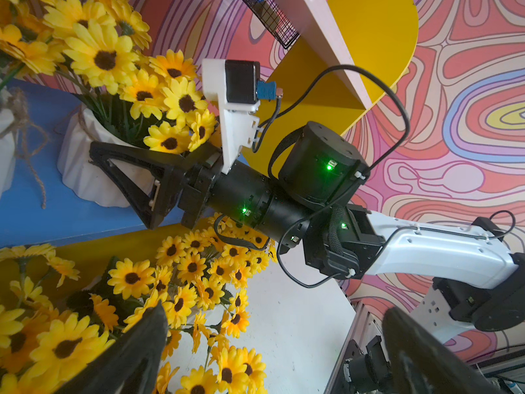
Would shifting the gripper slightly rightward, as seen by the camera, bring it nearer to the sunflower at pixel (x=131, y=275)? no
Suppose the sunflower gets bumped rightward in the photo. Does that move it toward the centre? yes
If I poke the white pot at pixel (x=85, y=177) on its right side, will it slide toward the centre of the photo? no
